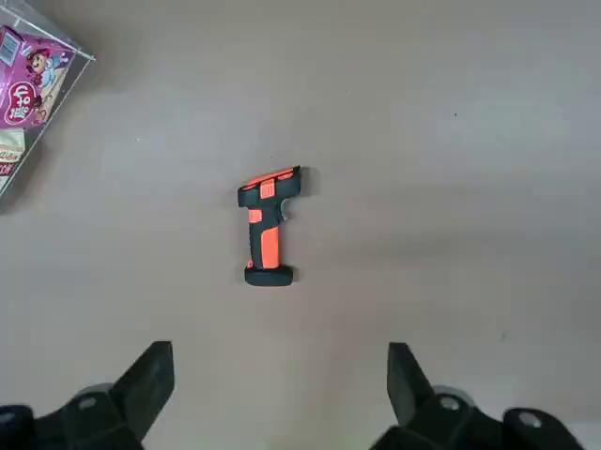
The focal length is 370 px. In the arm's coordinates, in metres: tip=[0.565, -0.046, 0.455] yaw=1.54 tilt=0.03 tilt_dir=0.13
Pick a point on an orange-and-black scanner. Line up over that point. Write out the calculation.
Orange-and-black scanner: pixel (264, 194)
Where the gripper would land: (300, 217)
Error right in the image ≈ -0.053 m
Error up in the image ≈ 0.041 m
Image right, in the arm's axes = (cos(yaw), sin(yaw)) = (cos(1.54), sin(1.54)) = (0.031, 1.000)
Image up, in the arm's axes = (-sin(yaw), cos(yaw)) = (-1.000, 0.031)
Move = error right · image right + error up · image up = -0.053 · (0.031, 1.000) + 0.041 · (-1.000, 0.031) = (-0.043, -0.052) m
Target = tip + move = (0.565, -0.046) + (-0.043, -0.052) = (0.522, -0.098) m
Distance to move = √((-0.043)² + (-0.052)²) = 0.067 m
Lined up before the move (within 0.02 m)? 0.067 ≥ 0.02, so no
